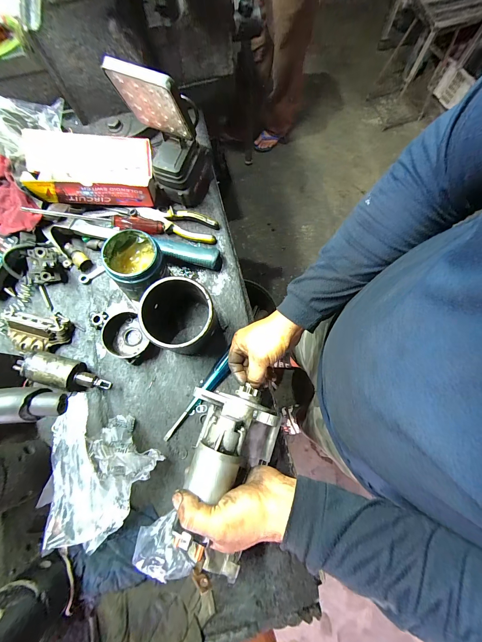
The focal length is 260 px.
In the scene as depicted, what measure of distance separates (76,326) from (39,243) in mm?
166

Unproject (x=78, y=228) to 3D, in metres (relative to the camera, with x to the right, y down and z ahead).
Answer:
(-0.307, -0.174, 0.495)

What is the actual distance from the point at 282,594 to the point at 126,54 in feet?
2.994

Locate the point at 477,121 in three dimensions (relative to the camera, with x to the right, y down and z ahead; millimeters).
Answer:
(194, -163, 215)

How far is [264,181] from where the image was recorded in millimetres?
1488

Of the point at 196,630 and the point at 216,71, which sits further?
the point at 216,71

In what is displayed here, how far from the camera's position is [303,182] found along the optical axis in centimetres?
149.6

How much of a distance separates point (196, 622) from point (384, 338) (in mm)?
483

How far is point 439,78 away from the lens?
4.645 ft

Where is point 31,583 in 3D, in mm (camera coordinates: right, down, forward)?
(-262, 329, 328)

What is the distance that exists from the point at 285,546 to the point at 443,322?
255mm

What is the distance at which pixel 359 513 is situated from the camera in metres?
0.261

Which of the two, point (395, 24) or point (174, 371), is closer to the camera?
point (174, 371)

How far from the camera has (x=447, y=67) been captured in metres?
1.364

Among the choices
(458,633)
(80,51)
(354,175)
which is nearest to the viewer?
(458,633)

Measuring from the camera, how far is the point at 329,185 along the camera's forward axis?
1493mm

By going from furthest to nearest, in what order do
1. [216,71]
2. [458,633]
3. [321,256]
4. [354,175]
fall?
[354,175]
[216,71]
[321,256]
[458,633]

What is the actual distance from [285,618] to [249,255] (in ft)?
4.221

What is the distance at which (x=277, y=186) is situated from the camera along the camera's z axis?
4.884 ft

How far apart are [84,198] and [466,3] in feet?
5.836

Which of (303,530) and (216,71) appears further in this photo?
(216,71)

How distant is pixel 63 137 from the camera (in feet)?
1.525

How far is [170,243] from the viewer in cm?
49.9
